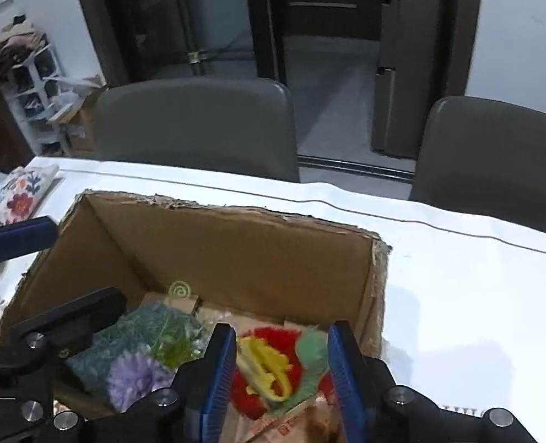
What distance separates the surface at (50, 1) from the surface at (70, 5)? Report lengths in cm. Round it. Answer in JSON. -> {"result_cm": 15}
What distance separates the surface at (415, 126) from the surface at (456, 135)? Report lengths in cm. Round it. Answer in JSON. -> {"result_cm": 116}
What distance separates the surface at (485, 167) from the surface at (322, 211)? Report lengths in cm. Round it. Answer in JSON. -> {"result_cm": 24}
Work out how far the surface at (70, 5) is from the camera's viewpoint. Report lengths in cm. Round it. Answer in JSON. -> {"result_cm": 113}
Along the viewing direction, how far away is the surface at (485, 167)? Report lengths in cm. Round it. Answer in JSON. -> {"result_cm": 39}
